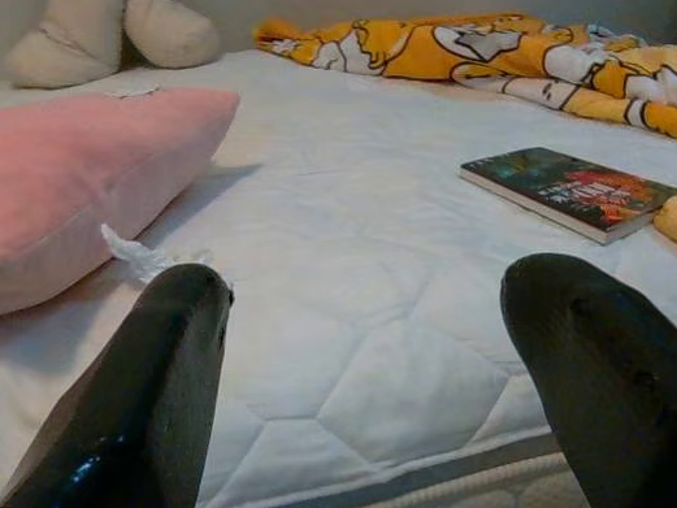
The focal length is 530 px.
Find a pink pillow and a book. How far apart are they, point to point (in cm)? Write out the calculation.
Pink pillow: pixel (20, 185), depth ≈ 40.2 cm
Book: pixel (603, 202), depth ≈ 54.3 cm
Difference in the image plane ≈ 51.8 cm
Depth difference = 54.3 - 40.2 = 14.1 cm
Total distance = √(difference in the image plane² + depth difference²) = √(51.8² + 14.1²) = 53.7 cm
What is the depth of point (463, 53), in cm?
93.8
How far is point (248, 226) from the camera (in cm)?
57.5
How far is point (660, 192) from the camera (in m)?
0.55
